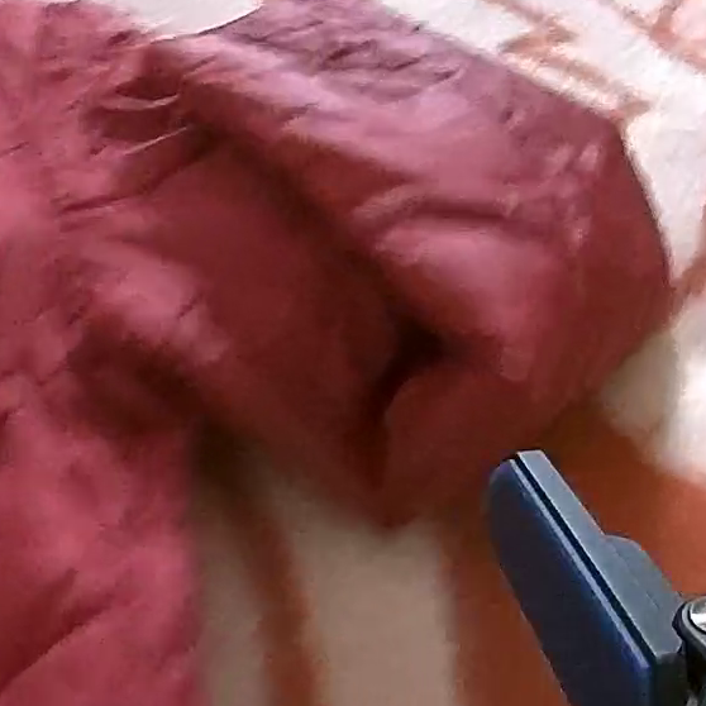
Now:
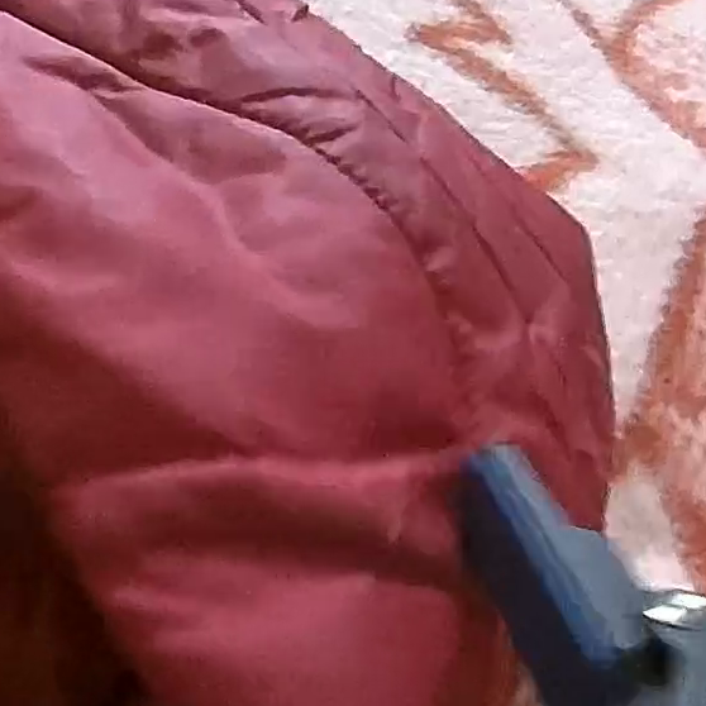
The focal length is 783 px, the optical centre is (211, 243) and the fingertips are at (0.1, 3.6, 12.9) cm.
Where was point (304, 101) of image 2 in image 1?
[429, 63]
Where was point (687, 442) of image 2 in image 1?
out of view
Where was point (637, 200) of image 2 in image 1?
[682, 124]
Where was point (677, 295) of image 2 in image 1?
out of view
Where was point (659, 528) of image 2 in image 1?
out of view
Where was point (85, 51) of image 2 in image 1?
[314, 54]
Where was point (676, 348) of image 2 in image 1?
out of view
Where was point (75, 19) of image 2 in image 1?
[294, 45]
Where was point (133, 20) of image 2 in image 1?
[328, 41]
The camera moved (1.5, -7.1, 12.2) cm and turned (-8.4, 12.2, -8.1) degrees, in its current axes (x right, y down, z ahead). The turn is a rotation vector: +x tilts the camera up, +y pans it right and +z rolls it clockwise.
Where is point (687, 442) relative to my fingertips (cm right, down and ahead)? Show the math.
In image 1: out of view, so can't triangulate
Depth: about 21.7 cm
Right of the camera: about 15.7 cm
Down from the camera: about 6.5 cm
From the fingertips = (right, down, depth) - fingertips = (15.7, 6.5, 21.7) - (0.1, 3.6, 12.9) = (15.6, 2.9, 8.8) cm
If I closed now, would that point be between the fingertips? no
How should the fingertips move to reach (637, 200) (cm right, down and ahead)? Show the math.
In image 1: (682, 124)
Lens distortion: too large to triangulate
Depth: about 27.4 cm
Right of the camera: about 16.7 cm
Down from the camera: about -1.7 cm
From the fingertips = (right, down, depth) - fingertips = (16.7, -1.7, 27.4) - (0.1, 3.6, 12.9) = (16.6, -5.3, 14.5) cm
If I closed now, would that point be between the fingertips? no
